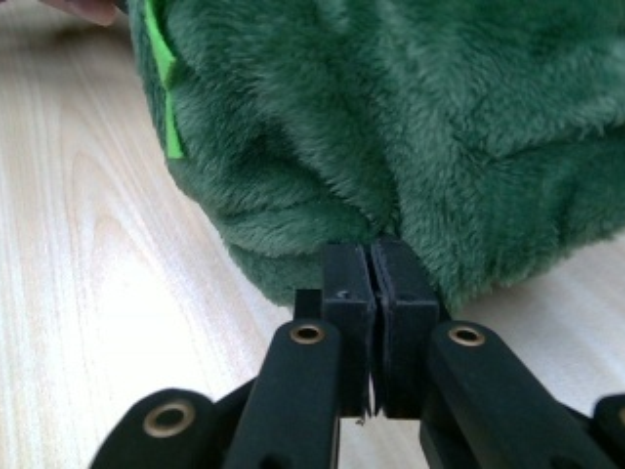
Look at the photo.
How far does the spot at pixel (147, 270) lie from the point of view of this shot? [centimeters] 16.1
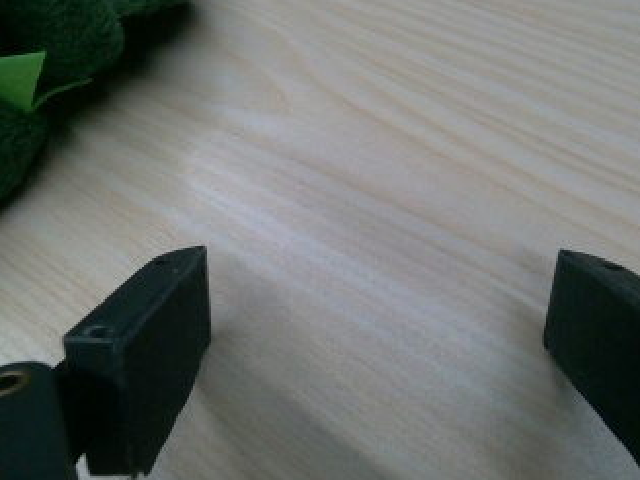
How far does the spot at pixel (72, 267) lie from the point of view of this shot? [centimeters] 11.4
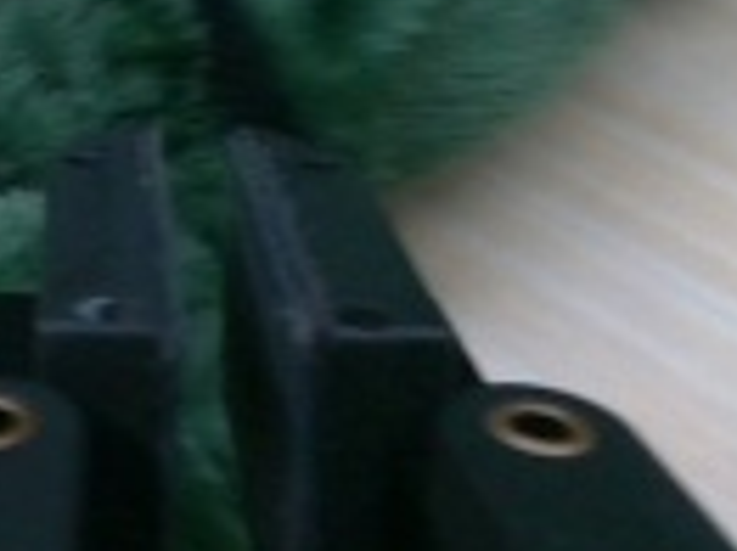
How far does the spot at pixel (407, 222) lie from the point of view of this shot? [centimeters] 18.3
